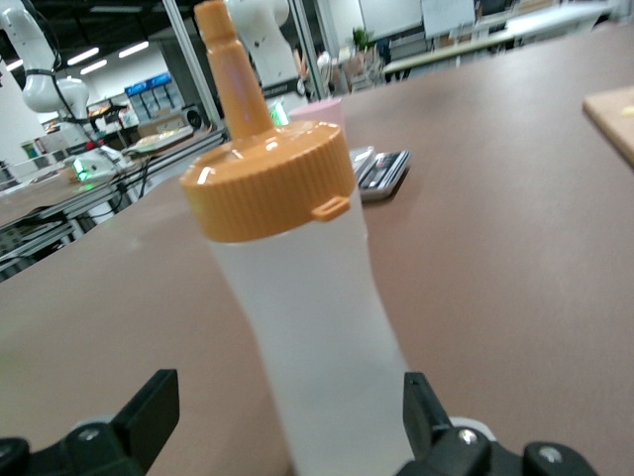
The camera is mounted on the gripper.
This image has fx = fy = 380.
Find the depth of the sauce bottle at (317,327). Reply in plain English. (Use 'can't see it' if it's out of view.) It's about 13.2 cm away.
Is a pink cup visible? yes
Please estimate how far the spot at (360,262) lies from the spot at (501,78). Reply in plain English. Around 105.5 cm.
Give the depth of the spot at (184,340) relative to the camera. Reply in plain English. Its depth is about 32.5 cm.
